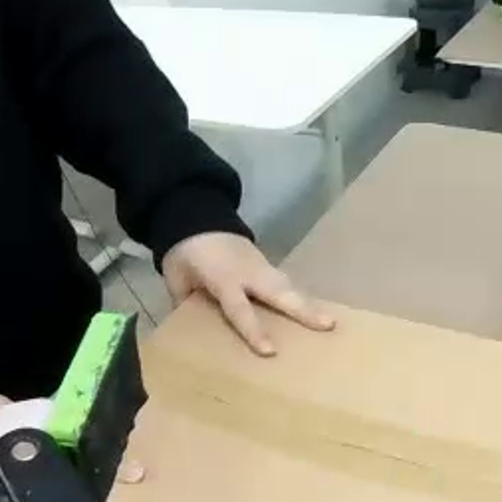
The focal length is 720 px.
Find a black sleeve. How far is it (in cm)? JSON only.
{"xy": [112, 112], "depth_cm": 60.6}
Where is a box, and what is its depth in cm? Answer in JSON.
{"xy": [358, 453], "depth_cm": 41.6}
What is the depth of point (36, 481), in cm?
8.9
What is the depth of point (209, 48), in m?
1.50
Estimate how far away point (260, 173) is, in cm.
233.2
